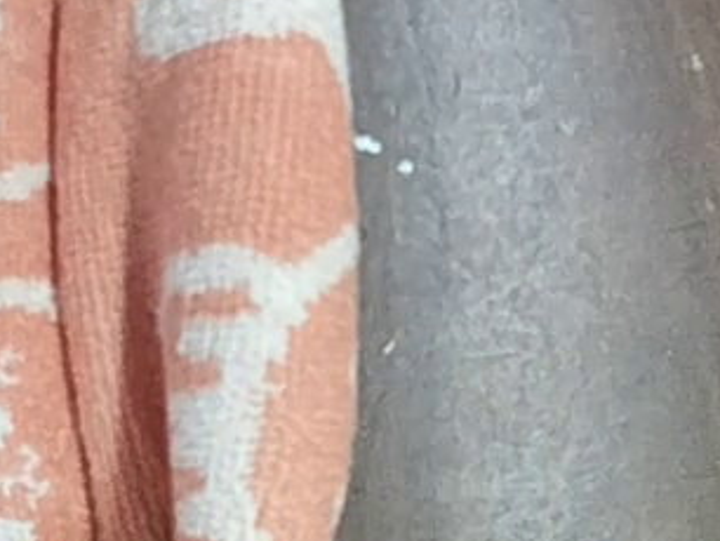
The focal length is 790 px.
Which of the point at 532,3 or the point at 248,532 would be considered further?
the point at 532,3

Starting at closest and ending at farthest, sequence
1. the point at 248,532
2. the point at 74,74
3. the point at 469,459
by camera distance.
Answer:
the point at 248,532 < the point at 74,74 < the point at 469,459

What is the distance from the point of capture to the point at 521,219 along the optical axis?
129 mm

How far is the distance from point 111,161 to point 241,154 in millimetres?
20

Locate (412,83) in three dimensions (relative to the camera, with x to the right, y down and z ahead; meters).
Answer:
(0.009, -0.031, 0.128)

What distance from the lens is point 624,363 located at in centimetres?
13.0

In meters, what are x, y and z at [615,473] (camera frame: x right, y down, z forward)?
(0.043, 0.034, 0.127)

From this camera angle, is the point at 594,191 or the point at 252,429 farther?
the point at 594,191

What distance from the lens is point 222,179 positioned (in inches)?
3.49

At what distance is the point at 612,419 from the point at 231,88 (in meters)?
0.083

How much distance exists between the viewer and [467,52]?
0.131m

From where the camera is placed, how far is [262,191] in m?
0.088

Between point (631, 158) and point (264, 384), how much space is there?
8.4 cm

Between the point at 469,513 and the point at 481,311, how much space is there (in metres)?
0.032

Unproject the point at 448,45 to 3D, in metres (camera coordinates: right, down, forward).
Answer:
(0.016, -0.038, 0.130)

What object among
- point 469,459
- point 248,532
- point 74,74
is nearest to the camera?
point 248,532

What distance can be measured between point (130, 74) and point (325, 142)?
0.090 ft

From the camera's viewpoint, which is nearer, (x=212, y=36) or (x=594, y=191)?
(x=212, y=36)

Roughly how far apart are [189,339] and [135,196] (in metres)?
0.021

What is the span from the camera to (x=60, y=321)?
9.8 cm

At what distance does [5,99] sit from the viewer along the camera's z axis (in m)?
0.098

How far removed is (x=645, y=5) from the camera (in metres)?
0.141

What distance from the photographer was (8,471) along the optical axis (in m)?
0.091
